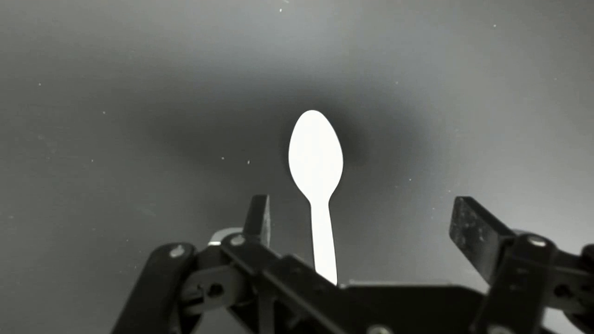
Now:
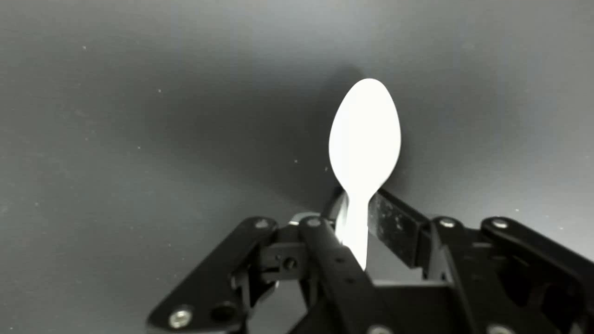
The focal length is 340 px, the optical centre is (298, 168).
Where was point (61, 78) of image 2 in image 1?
[22, 110]
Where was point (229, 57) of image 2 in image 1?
[156, 79]
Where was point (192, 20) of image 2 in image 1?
[123, 54]
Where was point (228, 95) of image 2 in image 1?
[160, 110]
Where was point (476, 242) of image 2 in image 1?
on the gripper
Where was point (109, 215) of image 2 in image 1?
[74, 220]
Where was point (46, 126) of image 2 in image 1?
[14, 151]
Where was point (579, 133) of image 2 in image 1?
[445, 111]
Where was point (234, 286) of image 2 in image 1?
on the gripper
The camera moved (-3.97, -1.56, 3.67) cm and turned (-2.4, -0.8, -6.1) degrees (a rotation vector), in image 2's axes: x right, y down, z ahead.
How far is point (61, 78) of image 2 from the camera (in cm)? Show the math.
In image 1: (22, 110)
Lens distortion: small
Without the rotation = (22, 110) rotated by (2.4, 0.8, 6.1) degrees = (36, 67)
Parallax in x = 36 - 61 = -25 px
Pixels from centre = 36 - 298 = -262 px
Depth = (focal length * move right - pixels from centre * move ahead) / parallax = (340 * (-3.97) - (-262) * 3.67) / (-25) = (-1349.8 - (-961.54)) / (-25) = -388.26 / (-25) = 15.5 cm
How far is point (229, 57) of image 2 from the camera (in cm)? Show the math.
In image 1: (156, 79)
Lens distortion: small
Without the rotation = (156, 79) rotated by (2.4, 0.8, 6.1) degrees = (171, 50)
Parallax in x = 171 - 229 = -58 px
Pixels from centre = 171 - 298 = -127 px
Depth = (focal length * move right - pixels from centre * move ahead) / parallax = (340 * (-3.97) - (-127) * 3.67) / (-58) = (-1349.8 - (-466.09)) / (-58) = -883.71 / (-58) = 15.2 cm
